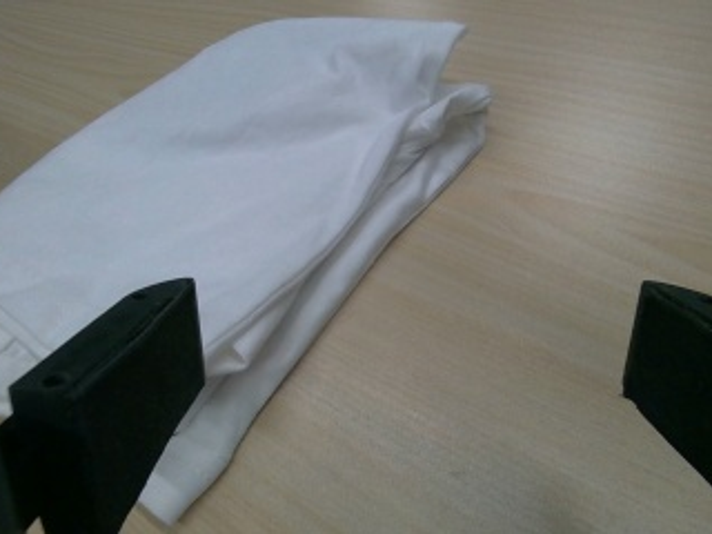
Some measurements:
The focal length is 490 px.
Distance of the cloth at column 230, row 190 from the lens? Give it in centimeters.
~20.3 cm
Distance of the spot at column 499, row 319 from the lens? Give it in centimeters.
~16.0 cm
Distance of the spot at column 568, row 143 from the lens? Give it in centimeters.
~21.6 cm
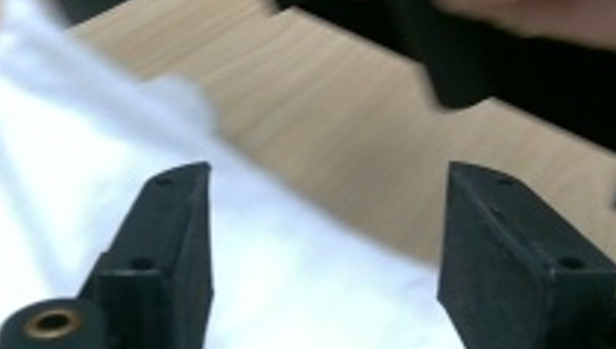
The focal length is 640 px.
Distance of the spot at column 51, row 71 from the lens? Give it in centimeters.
~28.7 cm
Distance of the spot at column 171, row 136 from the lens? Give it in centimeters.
~26.9 cm
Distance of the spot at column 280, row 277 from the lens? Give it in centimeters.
~22.5 cm
